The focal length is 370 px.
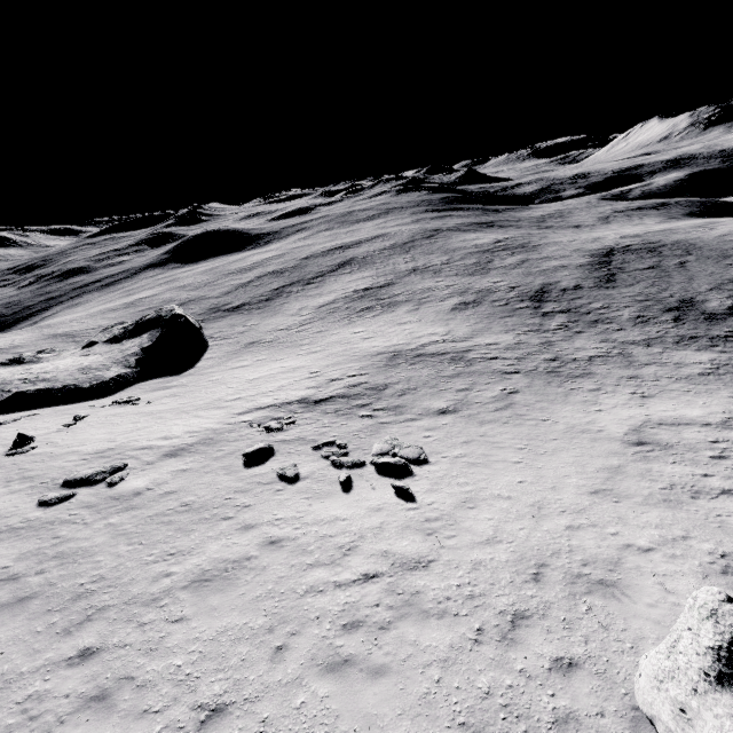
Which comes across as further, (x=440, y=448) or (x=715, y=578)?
(x=440, y=448)

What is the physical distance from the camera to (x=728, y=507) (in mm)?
10828

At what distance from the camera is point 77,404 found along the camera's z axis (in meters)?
27.7

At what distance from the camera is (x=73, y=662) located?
285 inches

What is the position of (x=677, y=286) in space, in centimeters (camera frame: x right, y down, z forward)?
(2985, -764, 3519)

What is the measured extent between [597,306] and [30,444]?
4225 centimetres

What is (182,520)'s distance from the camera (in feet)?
37.3

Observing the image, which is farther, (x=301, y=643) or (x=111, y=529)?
(x=111, y=529)

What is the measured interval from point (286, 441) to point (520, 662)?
39.8ft

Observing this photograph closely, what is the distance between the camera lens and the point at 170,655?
7.23m

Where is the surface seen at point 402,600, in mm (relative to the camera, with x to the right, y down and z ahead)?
(791, 5132, 8031)

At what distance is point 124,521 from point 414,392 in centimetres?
1462

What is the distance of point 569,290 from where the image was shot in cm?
3834

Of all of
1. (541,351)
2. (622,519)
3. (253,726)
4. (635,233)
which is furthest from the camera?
(635,233)

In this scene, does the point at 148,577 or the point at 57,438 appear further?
the point at 57,438

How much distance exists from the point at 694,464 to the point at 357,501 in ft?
40.1

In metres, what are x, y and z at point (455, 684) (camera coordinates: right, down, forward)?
(1.55, 5.54, 6.39)

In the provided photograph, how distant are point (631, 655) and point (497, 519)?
13.6 ft

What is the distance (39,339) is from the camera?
58000 millimetres

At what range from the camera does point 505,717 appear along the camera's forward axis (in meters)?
5.89

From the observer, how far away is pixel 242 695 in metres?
6.45

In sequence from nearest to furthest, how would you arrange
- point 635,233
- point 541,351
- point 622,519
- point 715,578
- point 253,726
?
point 253,726, point 715,578, point 622,519, point 541,351, point 635,233

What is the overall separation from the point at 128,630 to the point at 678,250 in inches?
2319
